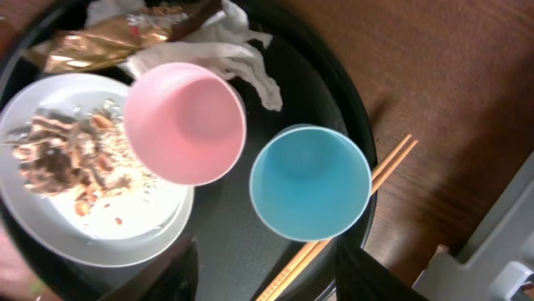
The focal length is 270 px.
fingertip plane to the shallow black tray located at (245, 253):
14.0cm
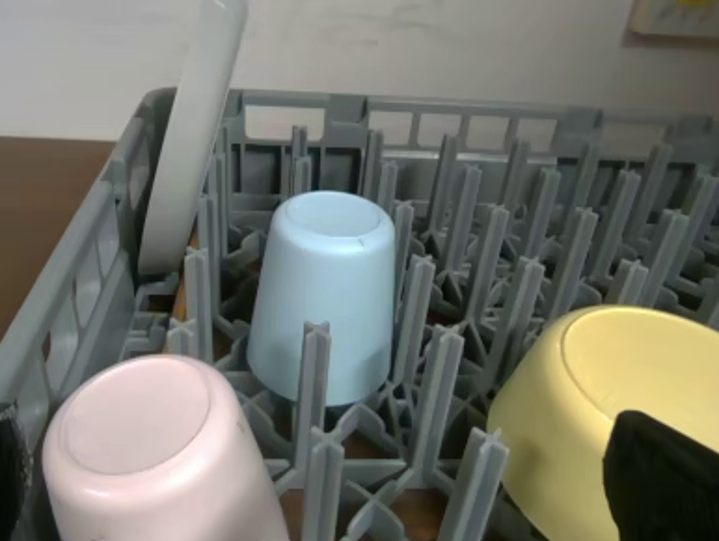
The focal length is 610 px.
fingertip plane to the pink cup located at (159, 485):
4.5cm
